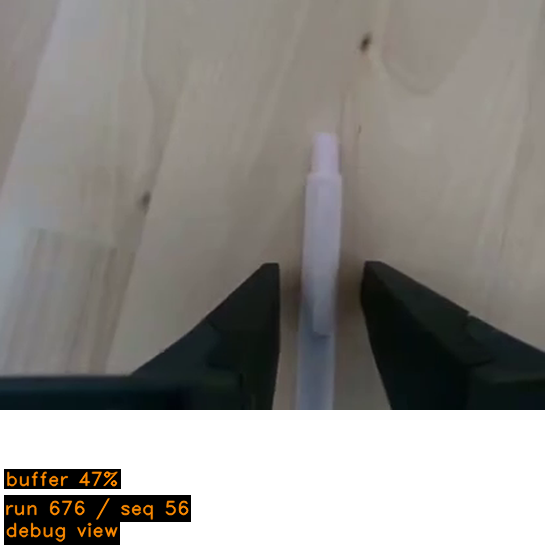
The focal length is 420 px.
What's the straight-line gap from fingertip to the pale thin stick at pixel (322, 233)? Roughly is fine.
It's 14 millimeters.
